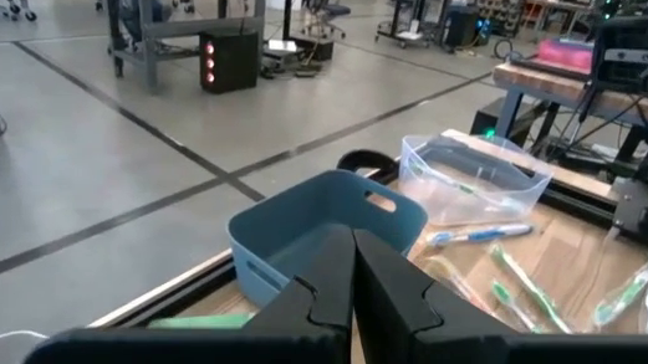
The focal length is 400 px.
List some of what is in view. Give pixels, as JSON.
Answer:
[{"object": "blue bin", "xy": [320, 234]}]

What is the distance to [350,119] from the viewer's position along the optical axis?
3.306m

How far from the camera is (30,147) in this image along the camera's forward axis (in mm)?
2348

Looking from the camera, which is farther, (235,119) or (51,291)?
(235,119)

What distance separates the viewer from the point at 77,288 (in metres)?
1.470

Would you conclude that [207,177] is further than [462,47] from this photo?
No

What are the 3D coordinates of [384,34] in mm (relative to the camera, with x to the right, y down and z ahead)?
(913, -2227, 6089)

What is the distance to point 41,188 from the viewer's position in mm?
1998

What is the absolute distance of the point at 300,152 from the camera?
270.4cm

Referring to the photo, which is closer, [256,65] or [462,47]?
[256,65]

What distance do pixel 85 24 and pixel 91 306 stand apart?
4840mm

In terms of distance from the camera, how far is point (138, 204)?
6.489 feet

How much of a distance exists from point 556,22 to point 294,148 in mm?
4536

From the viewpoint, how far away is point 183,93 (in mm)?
3446

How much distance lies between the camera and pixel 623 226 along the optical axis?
60.0 centimetres

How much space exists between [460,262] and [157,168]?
2.131m

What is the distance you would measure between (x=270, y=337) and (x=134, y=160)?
101.18 inches

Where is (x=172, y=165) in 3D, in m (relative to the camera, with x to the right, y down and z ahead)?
(-0.898, -0.095, 2.356)
